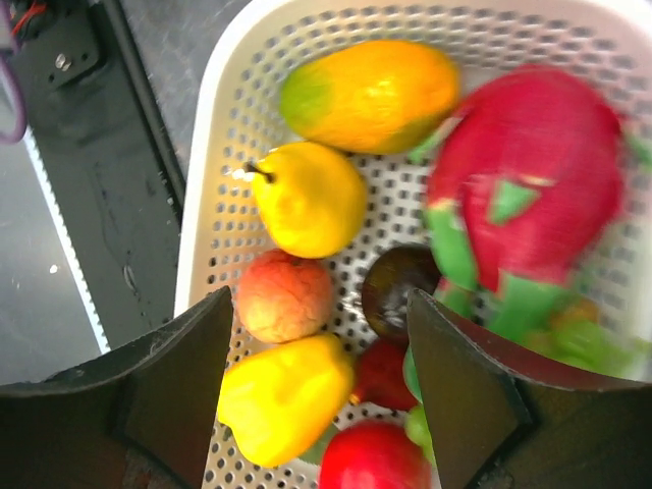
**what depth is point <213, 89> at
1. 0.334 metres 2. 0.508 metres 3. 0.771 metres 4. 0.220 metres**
4.

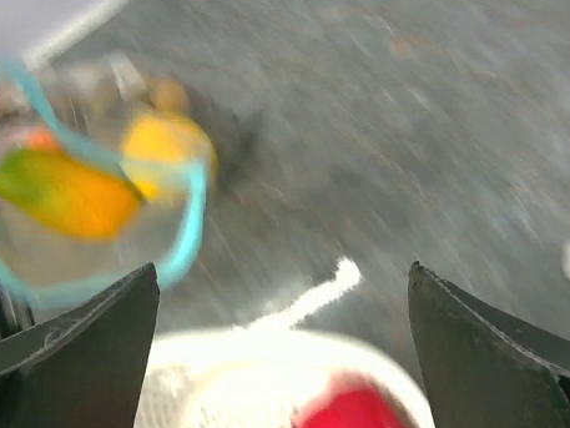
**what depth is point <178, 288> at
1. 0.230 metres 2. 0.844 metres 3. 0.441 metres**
3.

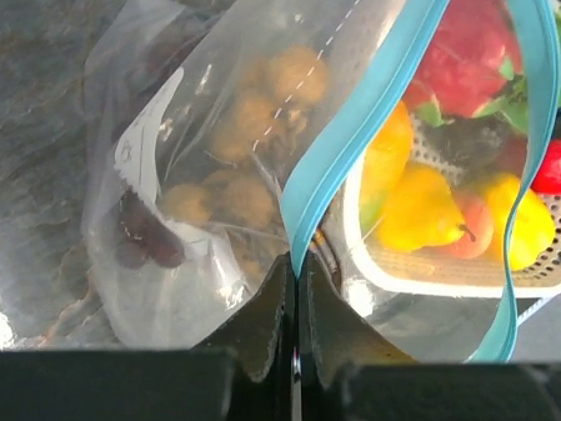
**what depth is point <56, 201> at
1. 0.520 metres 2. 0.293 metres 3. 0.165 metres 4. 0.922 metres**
2.

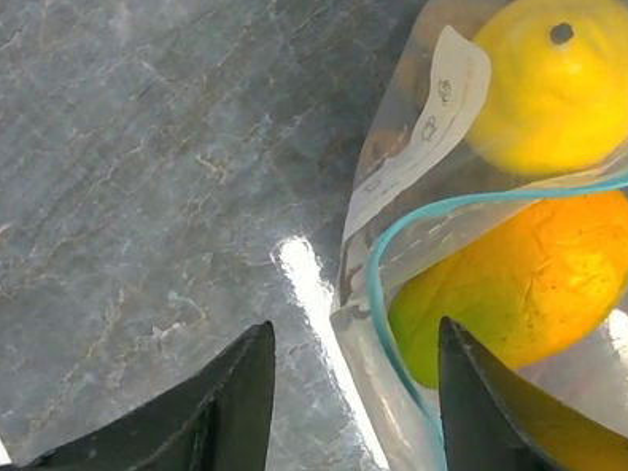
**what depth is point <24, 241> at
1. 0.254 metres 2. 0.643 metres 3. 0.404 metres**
3.

